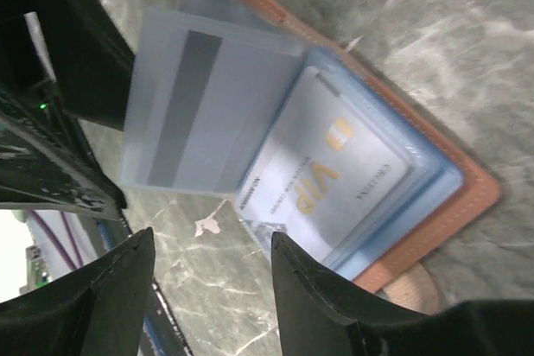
the card holder at 476,196 left-right relation to gripper: right
approach-axis distance from fingertips to the pale VIP credit card at 327,170: 1.9 cm
the pale VIP credit card at 327,170 horizontal offset from tool tip: 4.5 cm right
